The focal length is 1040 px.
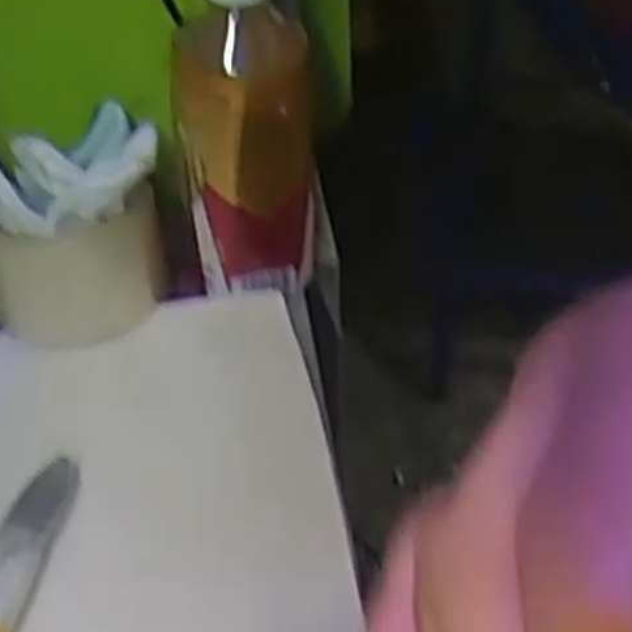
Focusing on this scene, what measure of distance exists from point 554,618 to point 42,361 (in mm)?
402

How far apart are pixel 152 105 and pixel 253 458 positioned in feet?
0.673

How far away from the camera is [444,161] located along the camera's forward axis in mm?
1969

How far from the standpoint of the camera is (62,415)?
1.593ft

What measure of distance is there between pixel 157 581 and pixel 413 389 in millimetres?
1239

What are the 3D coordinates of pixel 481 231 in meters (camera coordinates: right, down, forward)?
(0.324, -0.168, 2.087)

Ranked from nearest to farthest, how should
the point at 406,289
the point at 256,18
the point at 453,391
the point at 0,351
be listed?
the point at 256,18 < the point at 0,351 < the point at 453,391 < the point at 406,289

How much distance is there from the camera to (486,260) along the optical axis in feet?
7.005

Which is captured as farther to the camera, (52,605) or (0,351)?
(0,351)

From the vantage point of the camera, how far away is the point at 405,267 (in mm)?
2077

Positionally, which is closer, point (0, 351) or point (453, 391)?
point (0, 351)

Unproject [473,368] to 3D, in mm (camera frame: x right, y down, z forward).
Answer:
(259, 86, 1766)

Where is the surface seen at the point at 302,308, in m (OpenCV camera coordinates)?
(-0.008, -0.004, 0.554)

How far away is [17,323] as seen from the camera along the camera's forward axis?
1.744 feet

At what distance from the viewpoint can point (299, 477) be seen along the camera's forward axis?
47.0 cm

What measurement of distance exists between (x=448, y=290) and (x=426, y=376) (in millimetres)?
476

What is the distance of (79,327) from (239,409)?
0.341 feet

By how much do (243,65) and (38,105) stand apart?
0.154 meters

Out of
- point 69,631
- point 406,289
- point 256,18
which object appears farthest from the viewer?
point 406,289

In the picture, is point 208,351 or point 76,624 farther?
point 208,351

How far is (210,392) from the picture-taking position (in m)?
0.510

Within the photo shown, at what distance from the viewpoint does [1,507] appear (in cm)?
45.3

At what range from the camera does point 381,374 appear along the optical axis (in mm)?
1625
